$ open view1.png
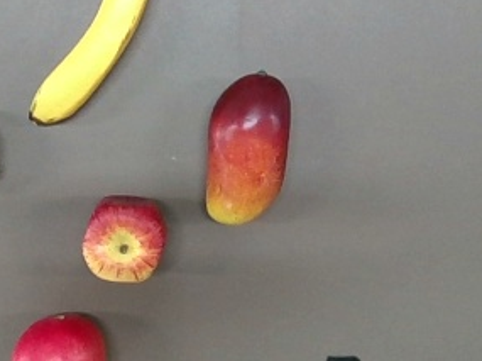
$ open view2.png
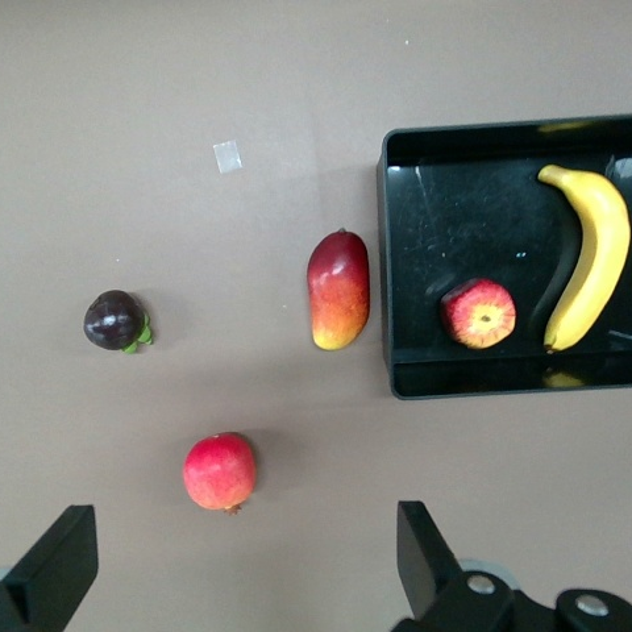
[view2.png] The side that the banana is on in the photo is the right.
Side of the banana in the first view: left.
